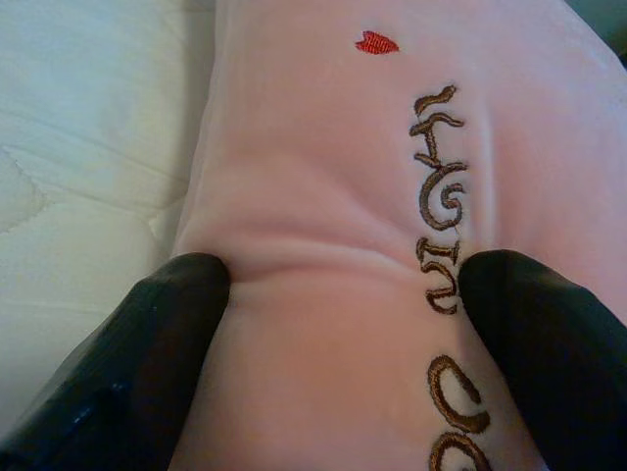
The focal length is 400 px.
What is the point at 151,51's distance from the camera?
0.686ft

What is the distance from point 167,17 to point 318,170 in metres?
0.191

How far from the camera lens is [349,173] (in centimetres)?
9.5

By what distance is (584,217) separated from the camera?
0.107 m

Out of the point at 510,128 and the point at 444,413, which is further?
the point at 510,128

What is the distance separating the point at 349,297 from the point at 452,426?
0.031 meters

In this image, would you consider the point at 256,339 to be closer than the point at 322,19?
Yes

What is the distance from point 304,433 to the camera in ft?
0.239

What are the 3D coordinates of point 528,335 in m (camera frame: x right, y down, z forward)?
(0.040, 0.018, 0.076)

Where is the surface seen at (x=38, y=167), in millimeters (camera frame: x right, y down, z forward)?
(-105, -26, 151)

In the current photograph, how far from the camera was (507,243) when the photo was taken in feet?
0.338

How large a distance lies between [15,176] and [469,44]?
6.24 inches

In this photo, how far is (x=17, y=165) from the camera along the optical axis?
0.481ft

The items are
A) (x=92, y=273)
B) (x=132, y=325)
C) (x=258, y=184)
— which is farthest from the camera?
(x=92, y=273)

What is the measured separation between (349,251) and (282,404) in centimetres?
3.5

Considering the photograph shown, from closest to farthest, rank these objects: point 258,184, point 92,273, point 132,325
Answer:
point 132,325 → point 258,184 → point 92,273

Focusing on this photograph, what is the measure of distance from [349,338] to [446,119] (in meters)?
0.061

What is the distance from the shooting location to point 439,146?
0.330ft

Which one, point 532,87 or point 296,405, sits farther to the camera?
point 532,87

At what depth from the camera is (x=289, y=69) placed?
104 mm

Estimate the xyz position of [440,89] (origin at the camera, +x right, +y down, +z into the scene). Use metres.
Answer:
(0.032, -0.038, 0.104)

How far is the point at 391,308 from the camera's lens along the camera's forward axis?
0.286ft
